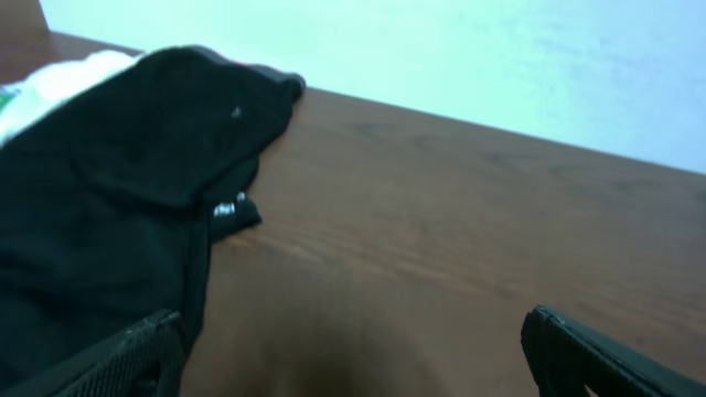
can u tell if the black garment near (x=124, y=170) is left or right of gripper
Should be left.
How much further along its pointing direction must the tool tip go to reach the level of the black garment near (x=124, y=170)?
Roughly 0.224 m ahead of the tips.
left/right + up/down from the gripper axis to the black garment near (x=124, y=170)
Shift 0.206 m left and 0.044 m down.
